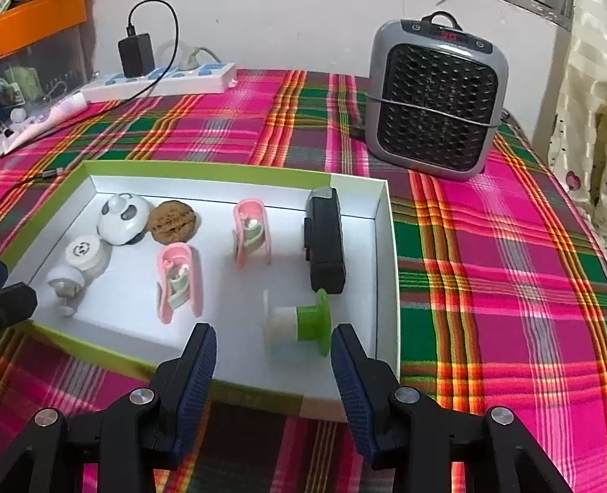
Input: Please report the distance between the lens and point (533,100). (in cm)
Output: 48.4 cm
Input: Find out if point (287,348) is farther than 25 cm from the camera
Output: no
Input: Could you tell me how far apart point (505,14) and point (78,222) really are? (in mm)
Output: 679 mm
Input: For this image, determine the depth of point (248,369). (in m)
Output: 0.157 m
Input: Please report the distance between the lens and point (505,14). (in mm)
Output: 385 mm
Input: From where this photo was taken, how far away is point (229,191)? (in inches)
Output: 9.1 in
